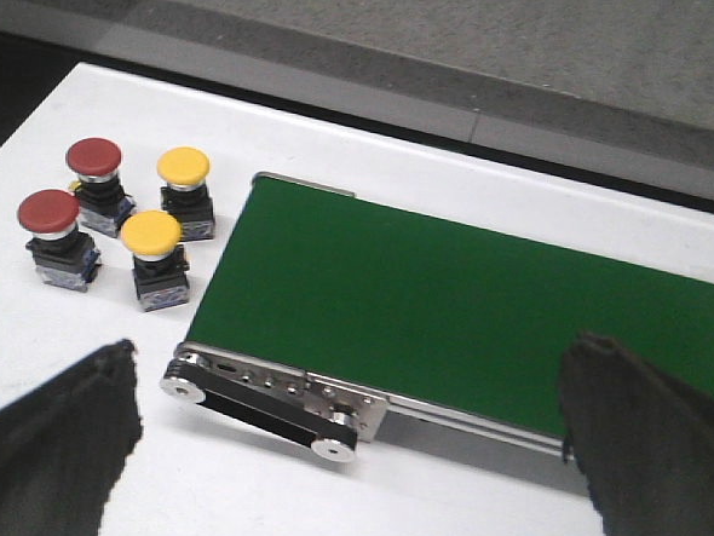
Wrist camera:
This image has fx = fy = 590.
Operator: Depth reading at the table at (172, 494) (inches)? A rough figure will do. Format: JSON
Robot: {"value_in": 15}
Operator: Checking: how far is the green belt at (448, 307) from my camera right now (inches)? A rough figure will do. Format: JSON
Robot: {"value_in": 16}
Operator: Compare the depth of the spot at pixel (462, 219) and the spot at pixel (324, 351); which is closer to the camera? Format: JSON
Robot: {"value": "spot at pixel (324, 351)"}
Operator: Give the depth of the spot at pixel (658, 209) relative to the camera. Use inches. A rough figure will do. Format: JSON
Robot: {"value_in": 23}
Operator: Need the farther of the spot at pixel (49, 508) and the spot at pixel (362, 315) from the camera. Format: JSON
Robot: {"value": "spot at pixel (362, 315)"}
